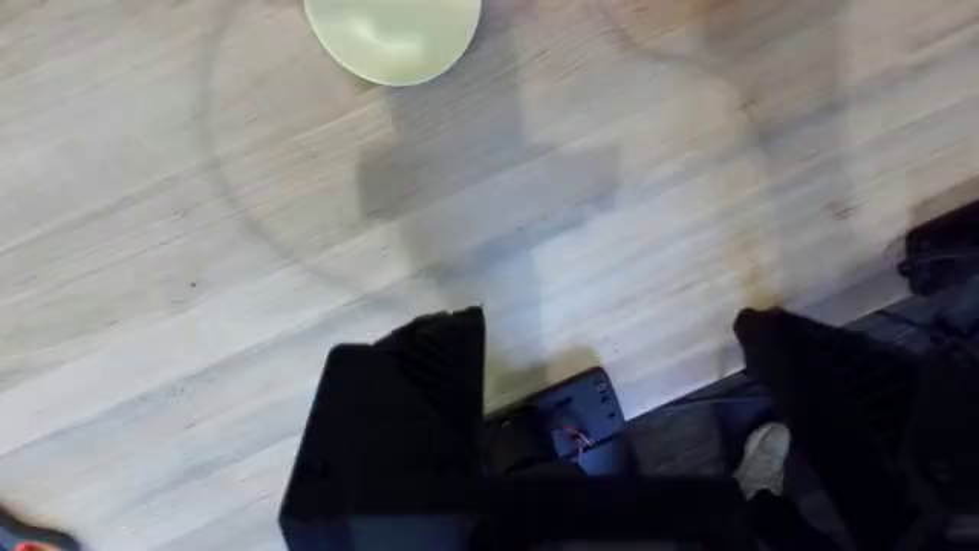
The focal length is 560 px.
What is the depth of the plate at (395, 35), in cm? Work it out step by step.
Actual size ≈ 10.0 cm
Edge pixels: (320, 43), (470, 43)
Size in pixels = 470 − 320 = 150 px
Distance = focal length × actual size / size in pixels = 560 × 10.0 / 150 = 37.3 cm
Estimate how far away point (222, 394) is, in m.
0.46
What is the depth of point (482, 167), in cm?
42.1
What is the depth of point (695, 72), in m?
0.42
